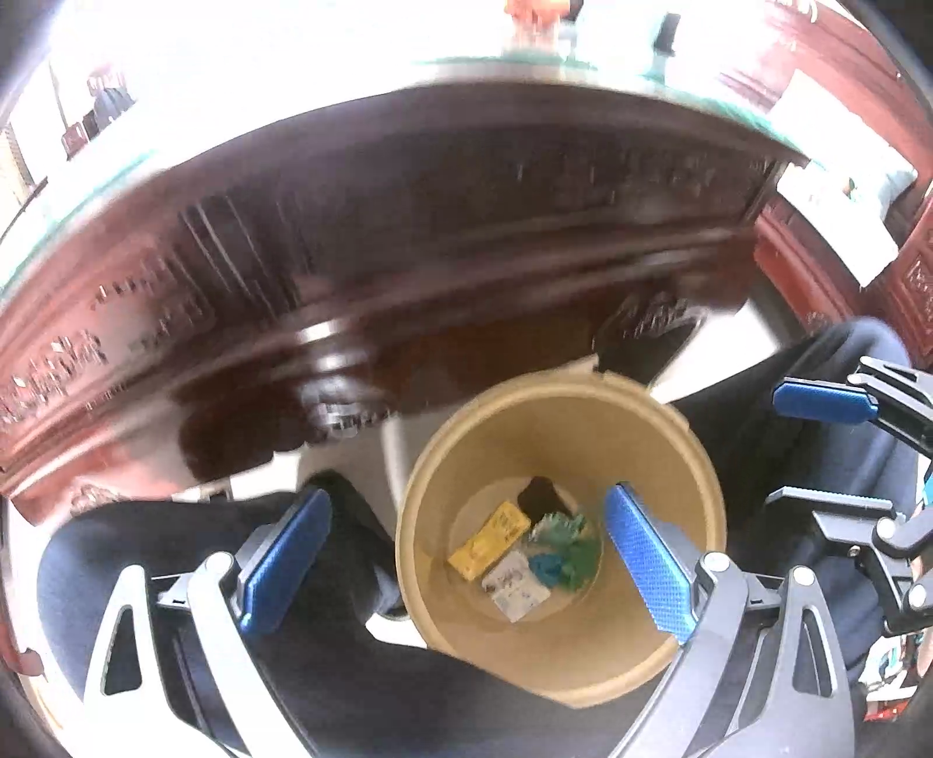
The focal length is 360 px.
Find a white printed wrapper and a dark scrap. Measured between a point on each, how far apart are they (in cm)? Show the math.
White printed wrapper: at (516, 585), depth ≈ 42.9 cm
Dark scrap: at (538, 495), depth ≈ 46.9 cm
Offset across the image ≈ 12.3 cm
Depth offset = 46.9 - 42.9 = 4.0 cm
Straight-line distance = sqrt(offset across the image^2 + depth offset^2) = sqrt(12.3^2 + 4.0^2) = 12.9 cm
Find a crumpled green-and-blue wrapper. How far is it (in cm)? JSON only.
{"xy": [568, 550], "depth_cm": 44.8}
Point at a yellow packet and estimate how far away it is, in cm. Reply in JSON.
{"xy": [488, 540], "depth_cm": 44.2}
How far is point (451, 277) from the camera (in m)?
0.210
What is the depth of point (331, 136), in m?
0.105
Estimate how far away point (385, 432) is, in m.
0.551
